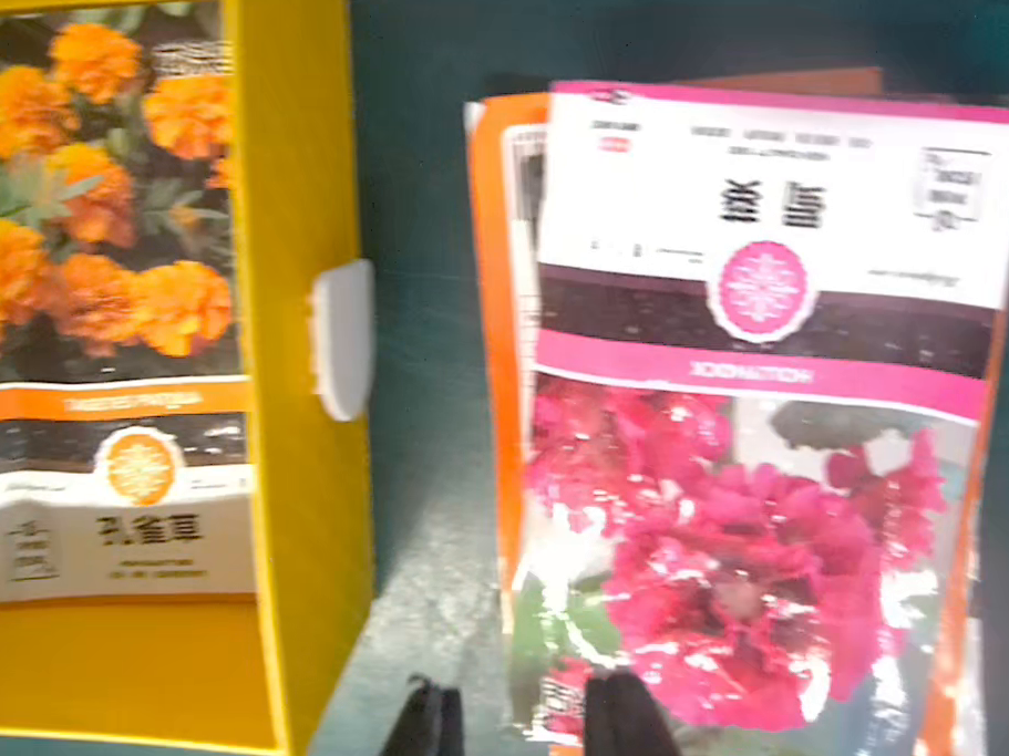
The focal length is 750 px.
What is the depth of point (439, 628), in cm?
24.0
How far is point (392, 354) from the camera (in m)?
0.228
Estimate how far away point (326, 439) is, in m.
0.195
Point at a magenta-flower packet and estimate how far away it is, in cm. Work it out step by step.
Location: (773, 250)
Edge pixels: (533, 402), (981, 456)
Size in pixels = sqrt((981 - 533)**2 + (456 - 402)**2) = 451 px
Real size ~ 10.7 cm
Distance = focal length * real size / size in pixels = 750 * 10.7 / 451 = 17.8 cm
